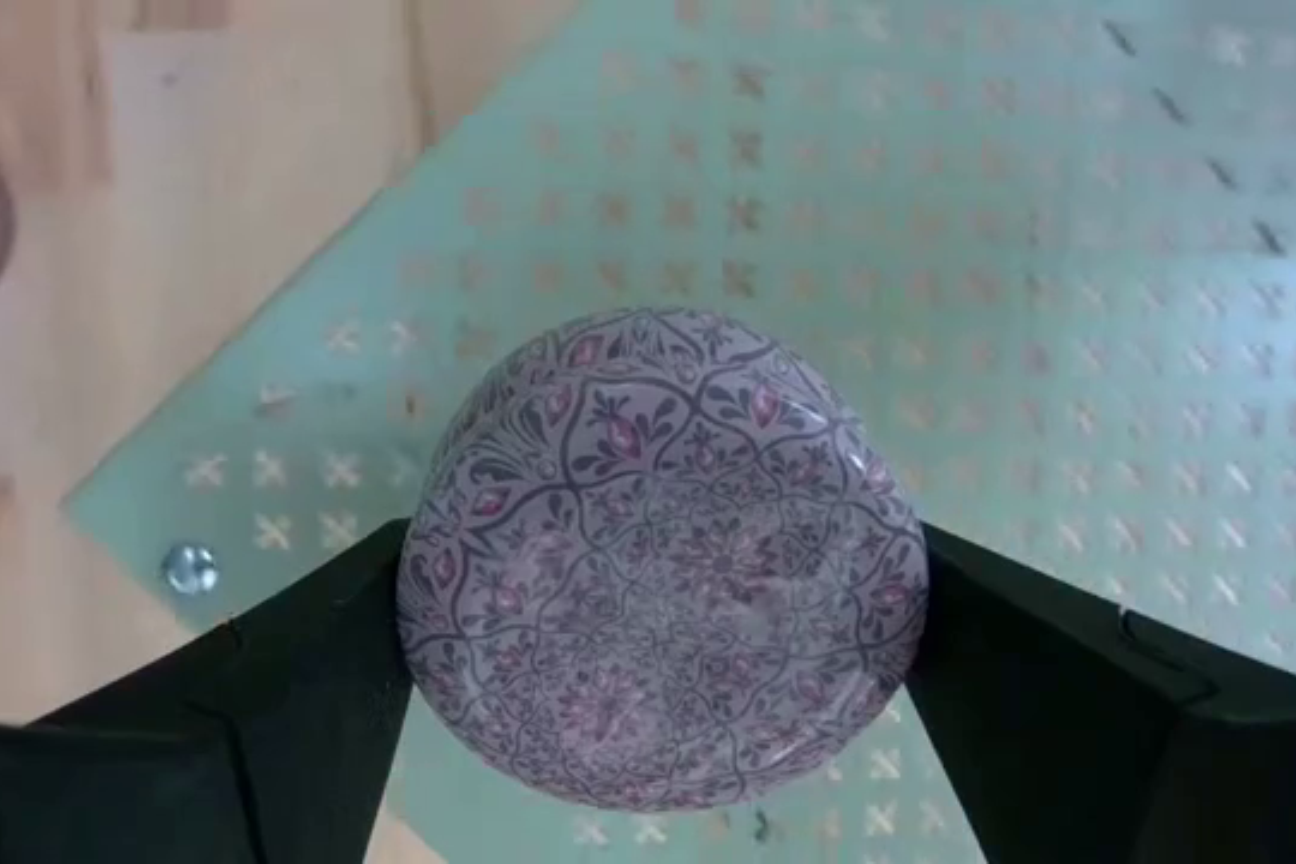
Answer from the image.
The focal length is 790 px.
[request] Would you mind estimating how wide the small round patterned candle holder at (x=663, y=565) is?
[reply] 61 mm
